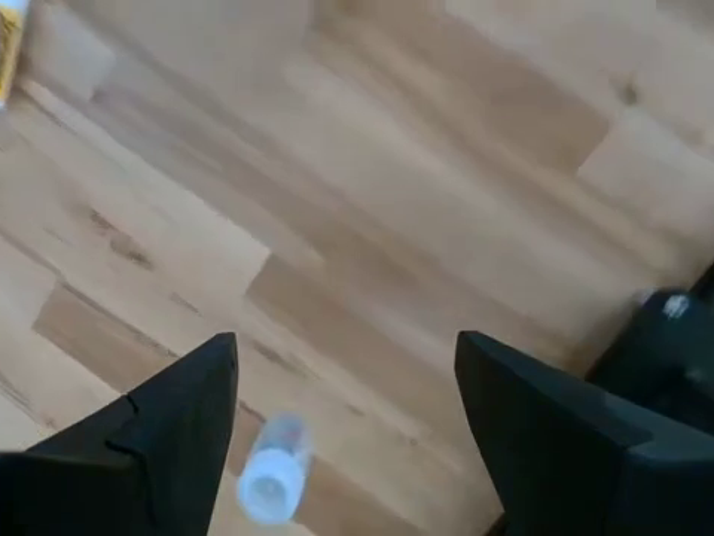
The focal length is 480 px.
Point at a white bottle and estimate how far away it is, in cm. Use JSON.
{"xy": [271, 484], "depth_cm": 24.0}
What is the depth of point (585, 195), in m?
0.266
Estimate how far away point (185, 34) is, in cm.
27.8
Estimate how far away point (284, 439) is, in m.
0.299
